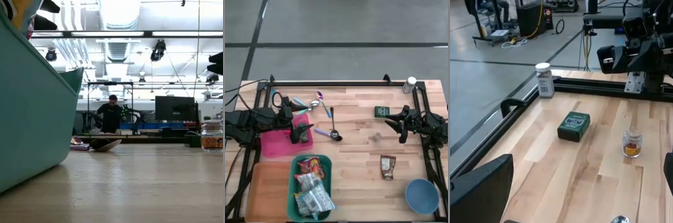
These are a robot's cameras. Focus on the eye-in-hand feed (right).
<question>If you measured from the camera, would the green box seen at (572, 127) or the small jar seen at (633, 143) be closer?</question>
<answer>small jar</answer>
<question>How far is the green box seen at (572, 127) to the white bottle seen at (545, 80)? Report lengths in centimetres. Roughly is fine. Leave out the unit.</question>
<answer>23</answer>
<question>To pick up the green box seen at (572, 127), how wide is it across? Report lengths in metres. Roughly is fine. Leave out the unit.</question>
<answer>0.06</answer>
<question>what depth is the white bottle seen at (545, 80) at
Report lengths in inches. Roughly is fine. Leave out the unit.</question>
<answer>27</answer>
